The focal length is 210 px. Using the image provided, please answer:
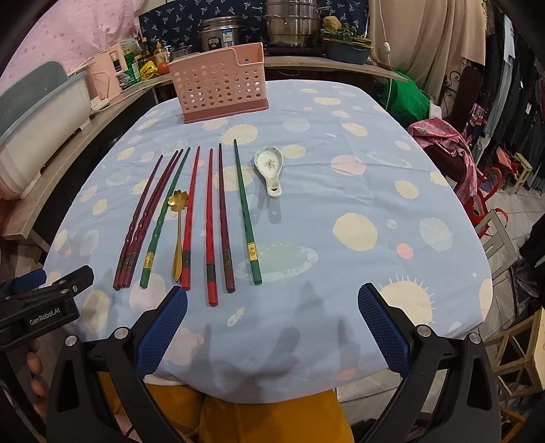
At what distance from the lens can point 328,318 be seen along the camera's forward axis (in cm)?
15.7

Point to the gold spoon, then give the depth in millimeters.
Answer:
(178, 235), 215 millimeters

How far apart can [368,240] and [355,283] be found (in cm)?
4.9

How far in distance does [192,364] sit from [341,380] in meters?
0.120

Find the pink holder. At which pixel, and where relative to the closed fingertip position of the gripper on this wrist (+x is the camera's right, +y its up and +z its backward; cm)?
(221, 90), offset (-10.3, 30.7, -21.1)

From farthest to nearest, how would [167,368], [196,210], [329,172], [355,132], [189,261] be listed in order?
[355,132] > [329,172] > [196,210] > [189,261] > [167,368]

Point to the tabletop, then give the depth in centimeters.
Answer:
(341,307), 16.1 centimeters

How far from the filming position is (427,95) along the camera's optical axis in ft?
2.818

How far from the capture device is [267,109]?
379 millimetres

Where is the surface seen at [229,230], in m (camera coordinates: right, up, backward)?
(-0.046, -0.002, -0.214)

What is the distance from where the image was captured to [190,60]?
0.902ft

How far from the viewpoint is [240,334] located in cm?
15.3

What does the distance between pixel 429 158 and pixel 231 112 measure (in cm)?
38.9

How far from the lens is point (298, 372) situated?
0.133 meters

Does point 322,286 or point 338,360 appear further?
point 322,286

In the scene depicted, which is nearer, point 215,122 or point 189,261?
point 189,261

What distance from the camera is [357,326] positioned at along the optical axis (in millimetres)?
150

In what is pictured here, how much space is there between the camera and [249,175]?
26.3 cm

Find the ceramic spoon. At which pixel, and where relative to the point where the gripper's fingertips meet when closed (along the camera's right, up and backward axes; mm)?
[269, 169], offset (-7, 113, -134)

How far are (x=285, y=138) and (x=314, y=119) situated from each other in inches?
3.51

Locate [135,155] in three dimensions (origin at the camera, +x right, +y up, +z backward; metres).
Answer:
(-0.272, 0.144, -0.333)
